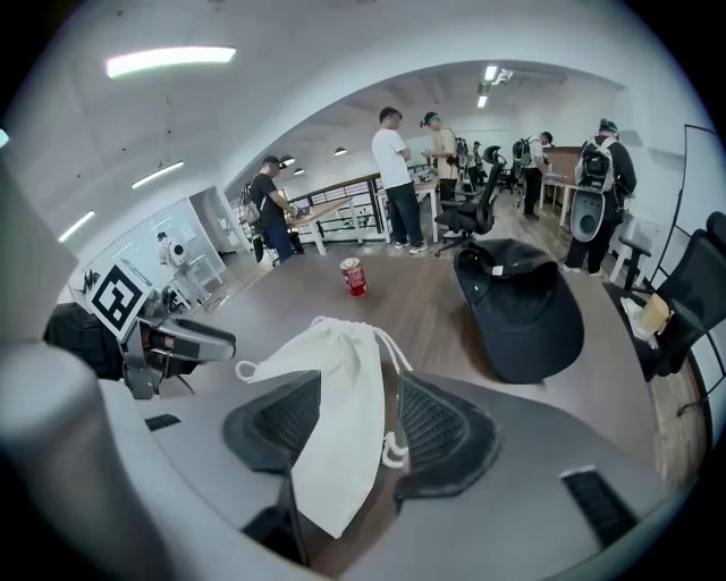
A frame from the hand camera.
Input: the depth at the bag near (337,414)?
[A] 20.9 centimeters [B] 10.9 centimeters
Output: [A]
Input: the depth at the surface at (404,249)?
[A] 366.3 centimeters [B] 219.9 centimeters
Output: [B]
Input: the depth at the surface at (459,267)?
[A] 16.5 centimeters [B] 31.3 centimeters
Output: [B]
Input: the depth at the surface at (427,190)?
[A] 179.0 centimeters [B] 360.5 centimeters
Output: [A]
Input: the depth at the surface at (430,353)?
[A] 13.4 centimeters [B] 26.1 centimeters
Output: [B]
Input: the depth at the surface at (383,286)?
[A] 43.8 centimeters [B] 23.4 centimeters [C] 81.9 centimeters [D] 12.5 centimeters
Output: [A]
